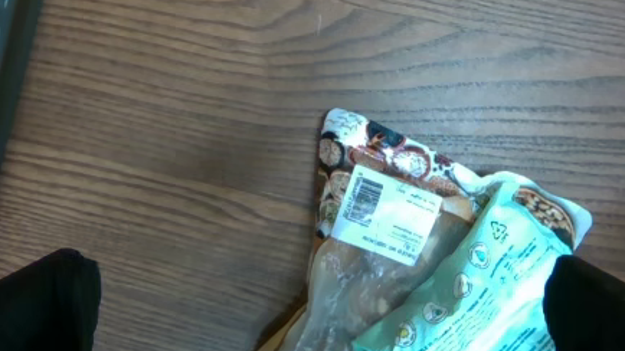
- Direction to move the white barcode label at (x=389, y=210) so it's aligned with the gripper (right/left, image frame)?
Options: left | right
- left
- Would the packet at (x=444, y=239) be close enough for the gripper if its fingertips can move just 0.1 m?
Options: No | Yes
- No
